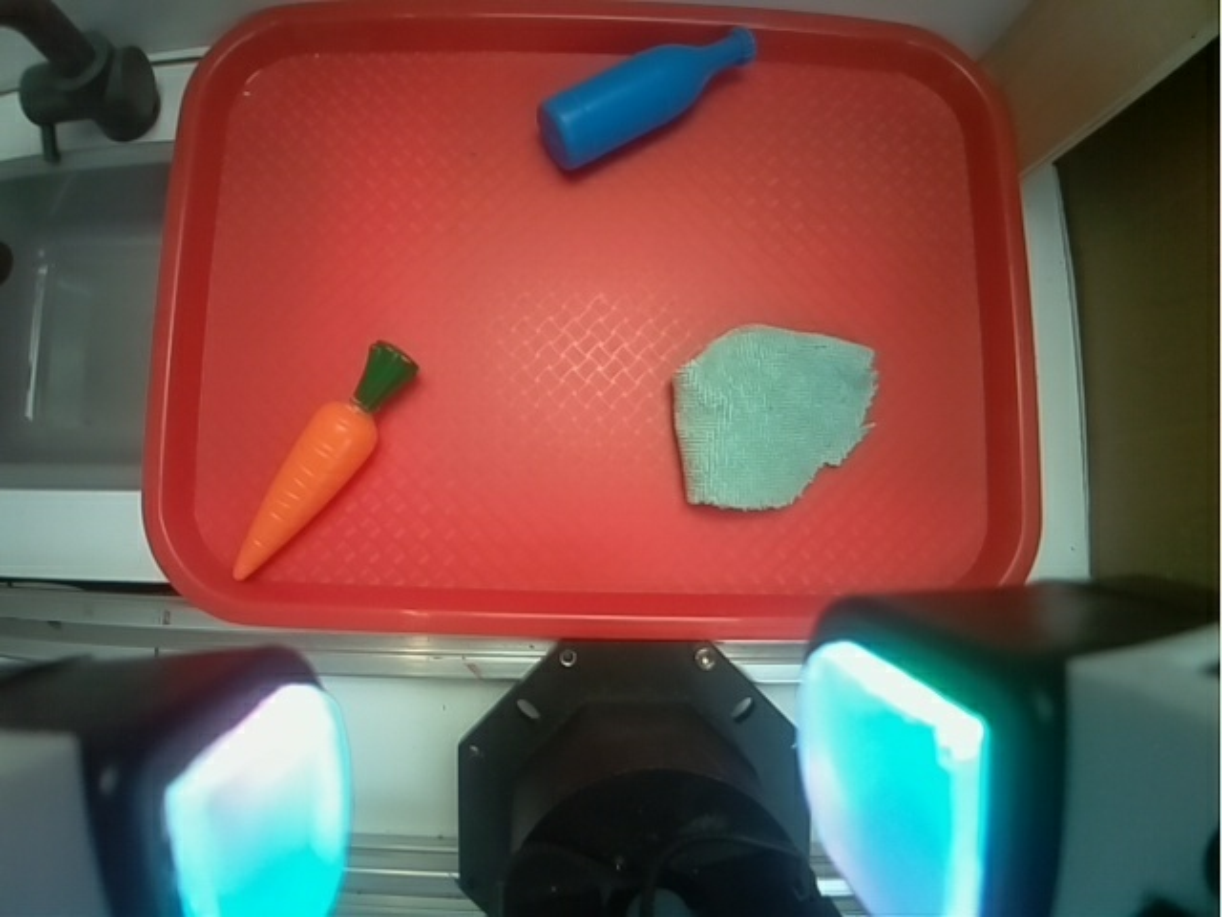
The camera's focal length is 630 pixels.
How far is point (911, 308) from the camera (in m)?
0.311
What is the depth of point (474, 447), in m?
0.302
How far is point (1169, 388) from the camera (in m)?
0.274
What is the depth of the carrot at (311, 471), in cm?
29.5
